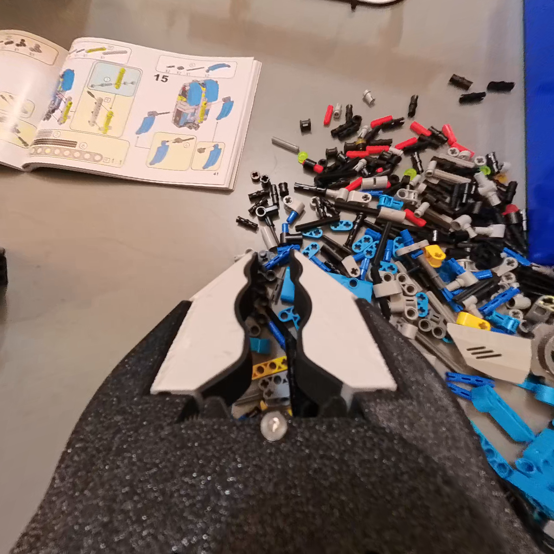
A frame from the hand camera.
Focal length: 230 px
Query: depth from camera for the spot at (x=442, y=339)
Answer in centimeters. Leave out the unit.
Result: 14.1
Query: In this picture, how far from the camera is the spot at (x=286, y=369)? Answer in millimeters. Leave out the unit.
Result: 142
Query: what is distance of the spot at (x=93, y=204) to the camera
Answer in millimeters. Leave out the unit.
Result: 189
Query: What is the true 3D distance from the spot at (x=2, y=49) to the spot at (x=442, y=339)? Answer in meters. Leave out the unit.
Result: 0.425
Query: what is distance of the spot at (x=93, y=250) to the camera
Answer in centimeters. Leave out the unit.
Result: 17.9
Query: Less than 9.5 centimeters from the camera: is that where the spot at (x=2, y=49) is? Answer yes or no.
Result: No
